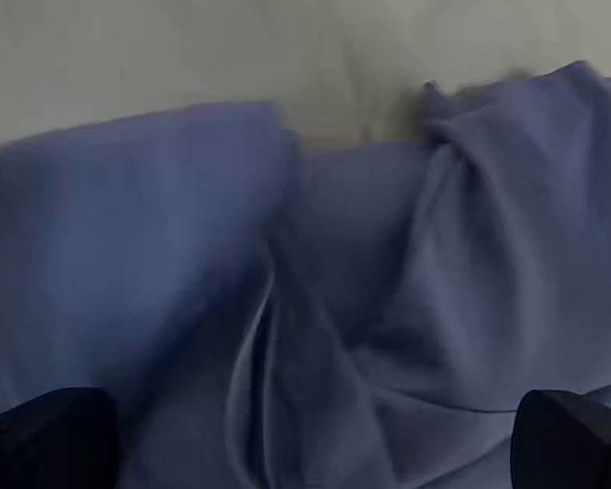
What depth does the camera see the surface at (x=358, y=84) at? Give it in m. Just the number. 0.174
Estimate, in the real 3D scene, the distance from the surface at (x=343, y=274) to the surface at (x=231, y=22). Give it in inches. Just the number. 4.7
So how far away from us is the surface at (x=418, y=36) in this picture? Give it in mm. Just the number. 195
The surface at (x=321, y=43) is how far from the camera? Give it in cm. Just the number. 17.6
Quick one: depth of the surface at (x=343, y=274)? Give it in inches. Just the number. 4.8
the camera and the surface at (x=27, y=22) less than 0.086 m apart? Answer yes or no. no
